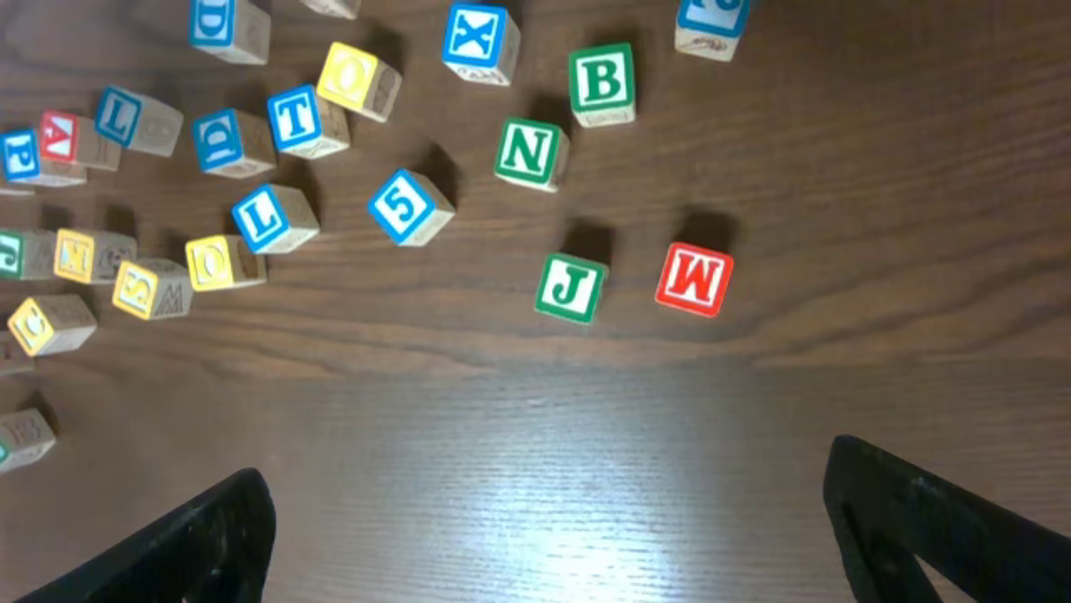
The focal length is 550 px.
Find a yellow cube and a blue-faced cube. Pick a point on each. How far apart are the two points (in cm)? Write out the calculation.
Yellow cube: pixel (358, 86), depth ≈ 28.9 cm
Blue-faced cube: pixel (481, 44), depth ≈ 27.2 cm
Gap in the image plane ≈ 6.8 cm
Depth gap = 28.9 − 27.2 = 1.7 cm
Total distance = √(gap in the image plane² + depth gap²) = √(6.8² + 1.7²) = 7.0 cm
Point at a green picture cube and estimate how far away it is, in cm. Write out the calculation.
Pixel: (574, 277)
Edge pixels: (562, 319), (579, 259)
Size in pixels = √((579 − 562)² + (319 − 259)²) = 62 px
Real size ≈ 3.1 cm
Distance = focal length × real size / size in pixels = 550 × 3.1 / 62 = 27.5 cm
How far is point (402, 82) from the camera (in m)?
0.315
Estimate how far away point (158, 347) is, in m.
0.371
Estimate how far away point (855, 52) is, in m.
0.262
